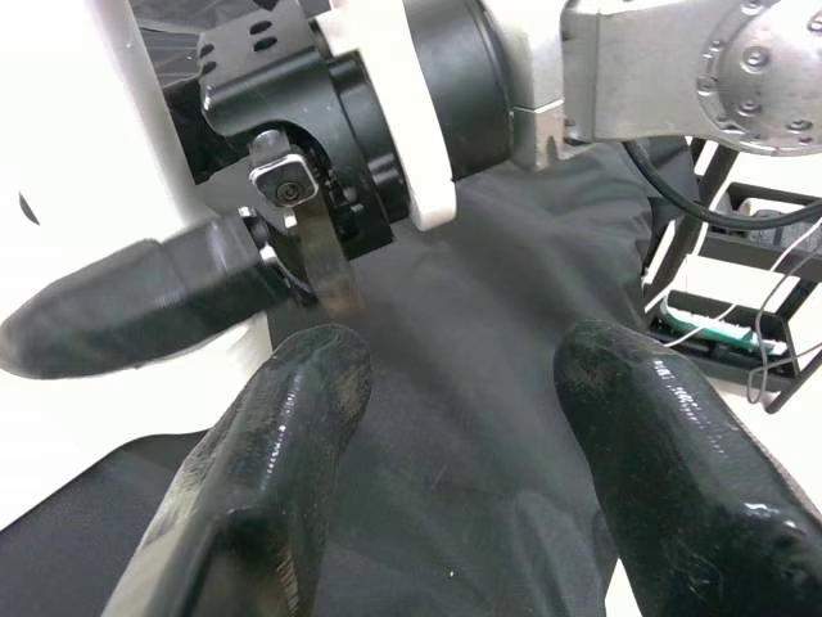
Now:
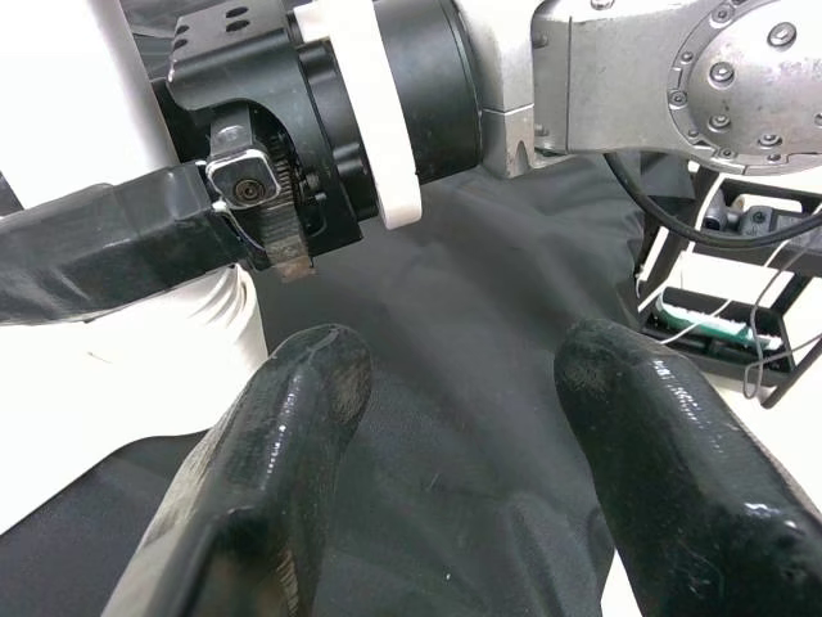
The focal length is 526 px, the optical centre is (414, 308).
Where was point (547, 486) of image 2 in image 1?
[552, 485]
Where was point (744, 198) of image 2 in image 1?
[751, 202]
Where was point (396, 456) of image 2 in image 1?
[401, 454]
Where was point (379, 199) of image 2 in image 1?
moved
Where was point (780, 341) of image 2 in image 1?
[785, 346]
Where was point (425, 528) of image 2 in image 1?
[430, 526]
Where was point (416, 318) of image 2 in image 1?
[422, 316]
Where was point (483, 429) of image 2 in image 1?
[488, 428]
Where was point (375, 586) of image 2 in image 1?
[379, 583]
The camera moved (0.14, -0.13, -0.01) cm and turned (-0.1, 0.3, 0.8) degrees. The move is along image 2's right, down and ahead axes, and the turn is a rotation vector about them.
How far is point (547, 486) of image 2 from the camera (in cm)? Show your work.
In image 1: (552, 485)
Lens distortion: small
Without the rotation = (552, 485) rotated by (0.1, -0.3, -0.8) degrees = (551, 482)
Parallax in x = 551 - 547 = 4 px, too small to triangulate
Depth: about 18.3 cm
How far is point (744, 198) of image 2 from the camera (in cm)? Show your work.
In image 1: (751, 202)
Lens distortion: small
Without the rotation = (751, 202) rotated by (0.1, -0.3, -0.8) degrees = (746, 197)
Parallax in x = 746 - 744 = 2 px, too small to triangulate
Depth: about 79.6 cm
